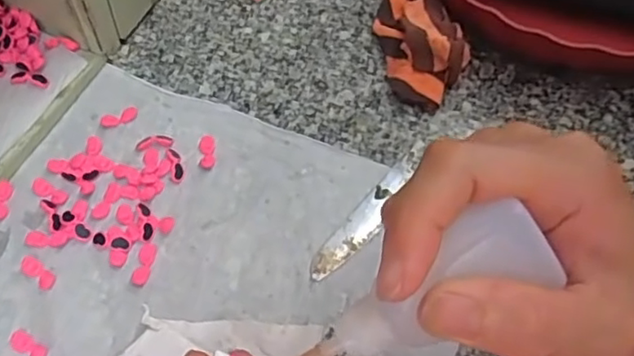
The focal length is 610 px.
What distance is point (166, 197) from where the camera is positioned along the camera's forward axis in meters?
0.370

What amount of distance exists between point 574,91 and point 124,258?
317 mm

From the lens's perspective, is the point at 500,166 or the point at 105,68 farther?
the point at 105,68

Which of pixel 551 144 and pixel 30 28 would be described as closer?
pixel 551 144

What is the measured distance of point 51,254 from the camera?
343mm

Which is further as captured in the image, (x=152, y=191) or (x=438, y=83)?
(x=438, y=83)

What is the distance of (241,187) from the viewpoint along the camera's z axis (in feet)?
1.237

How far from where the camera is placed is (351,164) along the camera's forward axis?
1.279 ft

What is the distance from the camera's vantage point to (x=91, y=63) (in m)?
0.395

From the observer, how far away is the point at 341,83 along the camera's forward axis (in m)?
0.423

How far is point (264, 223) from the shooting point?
14.48 inches

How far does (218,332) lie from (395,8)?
0.856ft

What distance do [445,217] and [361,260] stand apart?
7.66 inches

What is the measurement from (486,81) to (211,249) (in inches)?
8.79

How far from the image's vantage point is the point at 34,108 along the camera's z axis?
14.66 inches

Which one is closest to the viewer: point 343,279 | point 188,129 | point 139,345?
point 139,345

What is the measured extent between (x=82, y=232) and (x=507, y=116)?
0.930 feet

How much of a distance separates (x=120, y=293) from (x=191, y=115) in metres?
0.125

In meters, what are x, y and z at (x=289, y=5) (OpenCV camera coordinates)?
(-0.022, -0.130, 0.452)

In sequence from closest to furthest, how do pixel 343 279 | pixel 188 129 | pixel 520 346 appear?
1. pixel 520 346
2. pixel 343 279
3. pixel 188 129

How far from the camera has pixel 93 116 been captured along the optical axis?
392 millimetres

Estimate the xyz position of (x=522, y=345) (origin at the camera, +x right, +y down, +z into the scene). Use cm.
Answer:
(5.3, 4.4, 17.1)

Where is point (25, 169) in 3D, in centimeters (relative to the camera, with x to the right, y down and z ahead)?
(-18.3, -0.5, 36.5)
